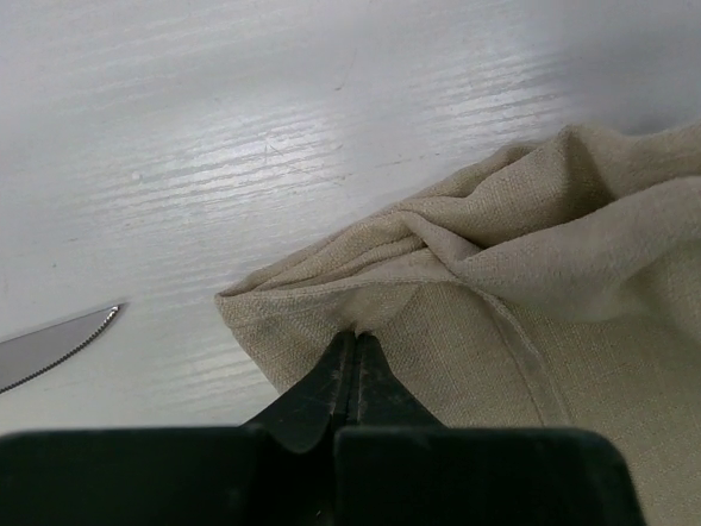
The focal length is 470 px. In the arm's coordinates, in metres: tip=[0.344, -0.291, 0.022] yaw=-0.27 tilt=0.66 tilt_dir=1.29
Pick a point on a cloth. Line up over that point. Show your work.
Cloth: pixel (556, 286)
Where the gripper would land: (358, 334)
Offset right in the picture: about 0.051 m
Offset up in the picture: about 0.025 m
Picture right, in the arm's axes = (cos(yaw), sin(yaw)) = (cos(-0.27), sin(-0.27)) = (0.964, -0.267)
Picture up, in the arm's axes = (-sin(yaw), cos(yaw)) = (0.267, 0.964)
Move = offset right * picture right + offset up * picture up = 0.051 * (0.964, -0.267) + 0.025 * (0.267, 0.964) = (0.056, 0.010) m
Target = tip + move = (0.344, -0.291) + (0.056, 0.010) = (0.400, -0.281) m
Distance to move = sqrt(0.056^2 + 0.010^2) = 0.057 m
Lined up before moving (within 0.02 m)? 0.057 >= 0.02, so no
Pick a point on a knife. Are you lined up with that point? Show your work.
Knife: pixel (22, 357)
Where the gripper would land: (358, 334)
Offset right in the picture: about -0.116 m
Offset up in the picture: about -0.007 m
Picture right, in the arm's axes = (cos(yaw), sin(yaw)) = (cos(-0.27), sin(-0.27)) = (0.964, -0.267)
Picture up, in the arm's axes = (-sin(yaw), cos(yaw)) = (0.267, 0.964)
Move = offset right * picture right + offset up * picture up = -0.116 * (0.964, -0.267) + (-0.007) * (0.267, 0.964) = (-0.114, 0.024) m
Target = tip + move = (0.344, -0.291) + (-0.114, 0.024) = (0.230, -0.267) m
Distance to move = sqrt((-0.114)^2 + 0.024^2) = 0.116 m
Lined up (within 0.02 m)? 0.116 >= 0.02, so no
